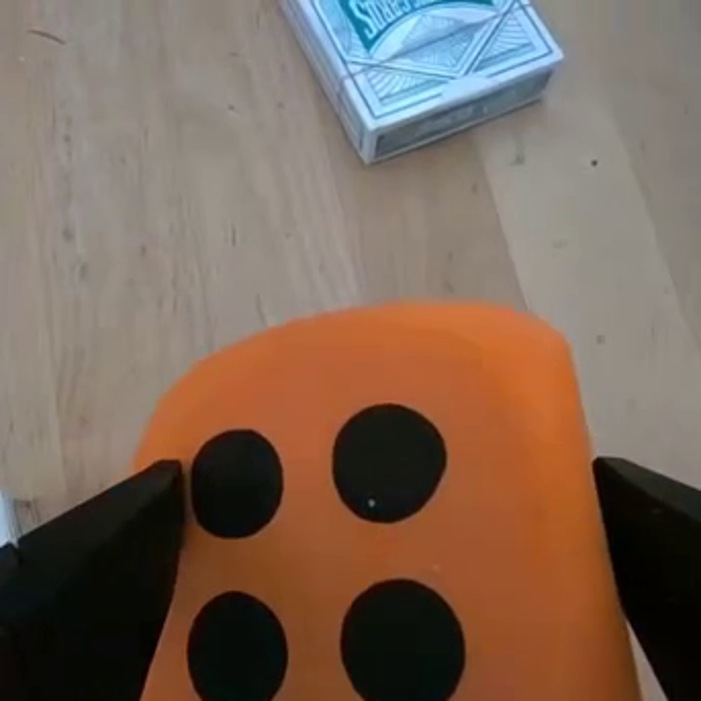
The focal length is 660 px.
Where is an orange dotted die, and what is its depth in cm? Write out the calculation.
Position in the image: (397, 603)
Edge pixels: (191, 520), (597, 520)
Size in pixels = 597 - 191 = 406 px
Physical size ≈ 5.8 cm
Depth = focal length * physical size / size in pixels = 660 * 5.8 / 406 = 9.4 cm
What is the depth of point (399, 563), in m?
0.087
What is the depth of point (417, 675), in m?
0.083
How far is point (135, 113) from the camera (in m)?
0.212
